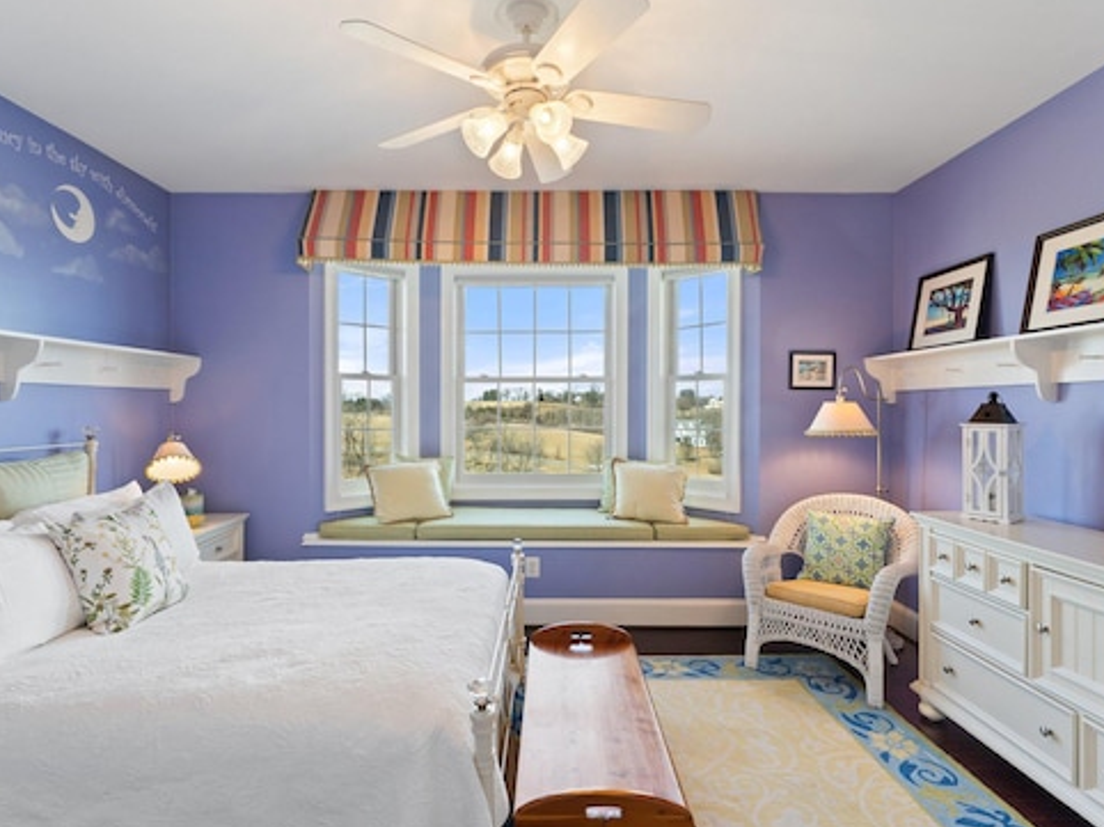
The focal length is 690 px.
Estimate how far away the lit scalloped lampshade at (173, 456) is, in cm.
370.0
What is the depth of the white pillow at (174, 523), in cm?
279.1
